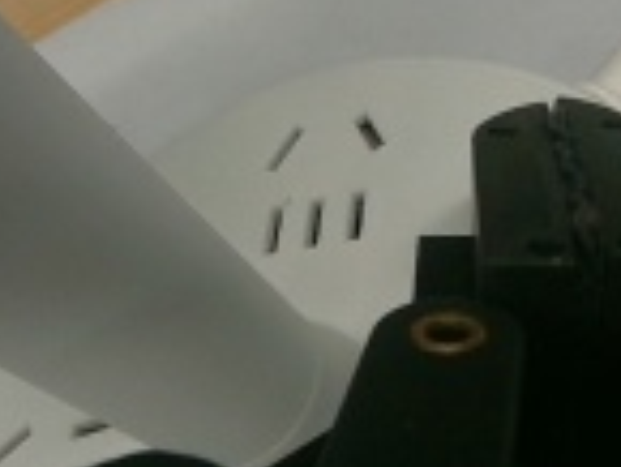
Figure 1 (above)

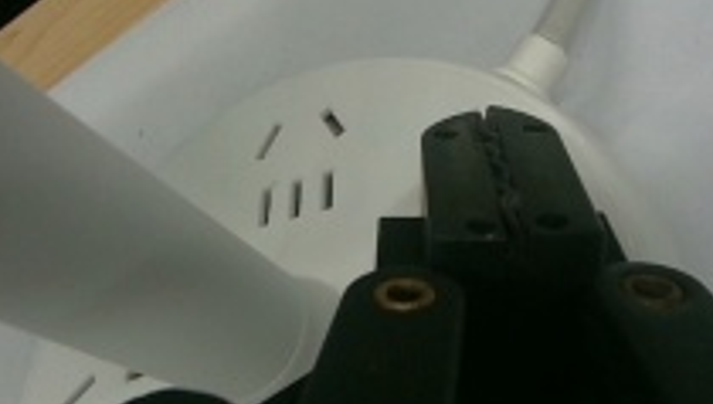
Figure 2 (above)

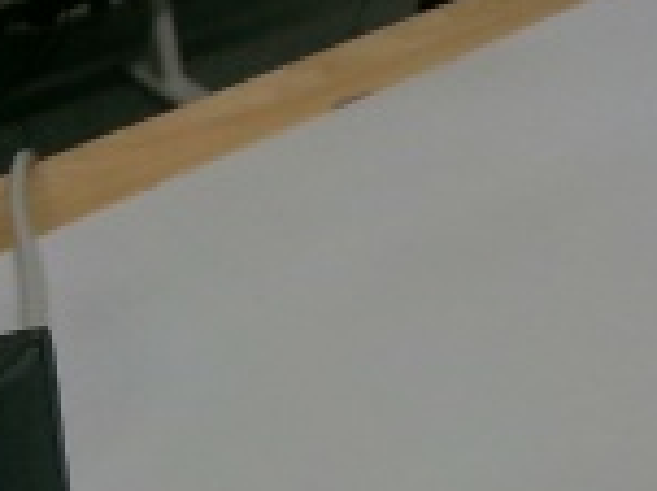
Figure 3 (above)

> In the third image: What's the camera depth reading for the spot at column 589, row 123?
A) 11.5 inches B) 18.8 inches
B) 18.8 inches
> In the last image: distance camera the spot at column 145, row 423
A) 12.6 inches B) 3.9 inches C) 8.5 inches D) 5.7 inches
A) 12.6 inches
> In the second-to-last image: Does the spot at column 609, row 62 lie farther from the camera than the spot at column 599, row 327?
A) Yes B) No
A) Yes
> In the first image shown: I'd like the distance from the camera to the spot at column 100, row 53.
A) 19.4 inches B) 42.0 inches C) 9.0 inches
C) 9.0 inches
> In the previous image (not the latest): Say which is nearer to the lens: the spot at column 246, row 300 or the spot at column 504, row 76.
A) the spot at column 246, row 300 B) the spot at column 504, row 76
A) the spot at column 246, row 300
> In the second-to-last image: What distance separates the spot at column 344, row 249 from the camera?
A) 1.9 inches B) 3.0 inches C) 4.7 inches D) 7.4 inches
C) 4.7 inches
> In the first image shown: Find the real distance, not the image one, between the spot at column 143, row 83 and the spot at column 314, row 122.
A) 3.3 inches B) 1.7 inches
A) 3.3 inches
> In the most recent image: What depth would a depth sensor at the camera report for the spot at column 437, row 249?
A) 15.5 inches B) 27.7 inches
A) 15.5 inches
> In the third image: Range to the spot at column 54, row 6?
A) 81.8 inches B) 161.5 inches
A) 81.8 inches
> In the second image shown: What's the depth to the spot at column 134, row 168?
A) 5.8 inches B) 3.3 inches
B) 3.3 inches
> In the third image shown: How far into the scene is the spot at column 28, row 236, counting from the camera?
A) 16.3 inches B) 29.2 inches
A) 16.3 inches
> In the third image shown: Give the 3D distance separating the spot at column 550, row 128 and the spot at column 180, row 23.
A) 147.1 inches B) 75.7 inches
B) 75.7 inches
